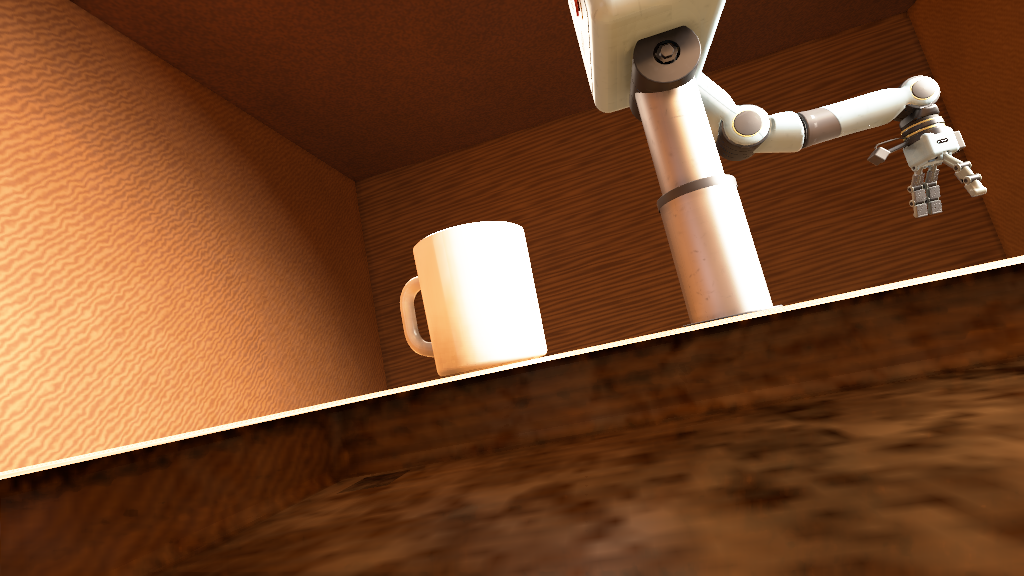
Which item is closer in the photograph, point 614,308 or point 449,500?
point 449,500

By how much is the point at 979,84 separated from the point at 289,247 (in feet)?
20.929

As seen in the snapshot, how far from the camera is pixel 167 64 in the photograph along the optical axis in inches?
127.89

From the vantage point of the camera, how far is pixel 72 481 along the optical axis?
0.825 feet

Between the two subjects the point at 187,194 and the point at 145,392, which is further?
the point at 187,194

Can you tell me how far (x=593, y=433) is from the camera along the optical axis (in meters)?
0.417

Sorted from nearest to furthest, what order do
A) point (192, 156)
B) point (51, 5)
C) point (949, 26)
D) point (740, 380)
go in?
point (740, 380)
point (51, 5)
point (192, 156)
point (949, 26)

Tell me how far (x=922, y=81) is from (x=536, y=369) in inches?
39.15

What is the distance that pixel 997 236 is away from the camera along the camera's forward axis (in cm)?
412.8

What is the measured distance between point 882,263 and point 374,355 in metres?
5.329

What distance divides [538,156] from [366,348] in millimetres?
2946

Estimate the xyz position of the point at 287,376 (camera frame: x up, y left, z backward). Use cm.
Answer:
(-73.4, 186.1, -368.3)

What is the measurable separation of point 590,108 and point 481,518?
5.400m

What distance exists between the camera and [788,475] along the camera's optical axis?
0.216 meters

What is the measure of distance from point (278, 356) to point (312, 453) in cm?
364.5

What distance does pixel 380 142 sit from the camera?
4.885m

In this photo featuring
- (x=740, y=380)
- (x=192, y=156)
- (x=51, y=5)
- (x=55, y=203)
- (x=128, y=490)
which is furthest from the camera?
(x=192, y=156)

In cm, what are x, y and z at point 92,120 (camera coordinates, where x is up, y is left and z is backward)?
(99.0, 247.9, -262.5)

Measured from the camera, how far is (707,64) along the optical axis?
15.481ft

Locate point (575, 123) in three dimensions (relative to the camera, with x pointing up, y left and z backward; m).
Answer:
(1.898, -0.733, -5.125)

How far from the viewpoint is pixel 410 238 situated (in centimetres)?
539.1

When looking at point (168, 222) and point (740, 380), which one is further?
point (168, 222)

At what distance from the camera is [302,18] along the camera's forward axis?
122.90 inches
